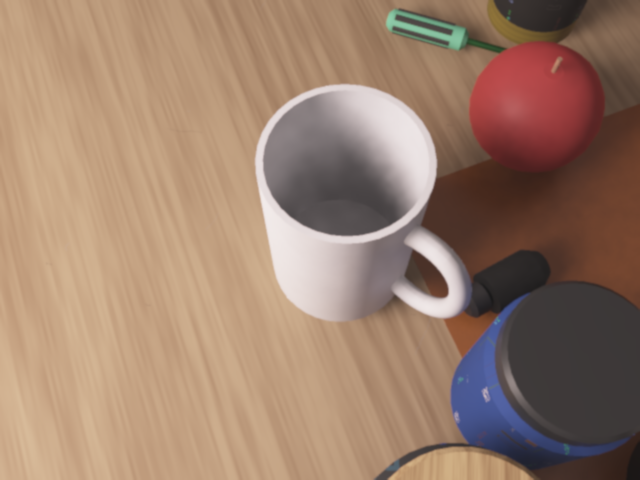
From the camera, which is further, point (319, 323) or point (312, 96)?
point (319, 323)

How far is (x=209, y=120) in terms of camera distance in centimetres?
42.5

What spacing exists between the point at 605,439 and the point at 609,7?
0.32 m

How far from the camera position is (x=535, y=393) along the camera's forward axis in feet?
0.83

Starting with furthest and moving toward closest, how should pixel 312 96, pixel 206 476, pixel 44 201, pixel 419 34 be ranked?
pixel 419 34 > pixel 44 201 > pixel 206 476 > pixel 312 96

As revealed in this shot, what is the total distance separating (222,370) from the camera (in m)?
0.36

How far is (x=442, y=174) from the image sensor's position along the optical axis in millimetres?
409

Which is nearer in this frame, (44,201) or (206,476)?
(206,476)

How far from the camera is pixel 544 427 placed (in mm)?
252

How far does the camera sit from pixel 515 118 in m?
0.36

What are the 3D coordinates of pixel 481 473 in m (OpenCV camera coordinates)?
(0.057, 0.083, 0.240)

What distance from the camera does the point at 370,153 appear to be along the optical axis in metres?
0.34

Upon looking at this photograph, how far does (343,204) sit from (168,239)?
0.340ft

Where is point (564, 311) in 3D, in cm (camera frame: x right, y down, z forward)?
(9.6, 2.8, 26.6)

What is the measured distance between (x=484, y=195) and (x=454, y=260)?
0.424ft

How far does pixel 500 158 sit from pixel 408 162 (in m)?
0.09

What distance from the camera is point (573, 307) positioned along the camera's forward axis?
0.27m

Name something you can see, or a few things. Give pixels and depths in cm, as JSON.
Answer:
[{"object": "jar", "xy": [553, 376], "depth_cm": 25.7}, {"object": "mug", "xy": [347, 190], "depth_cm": 38.7}]
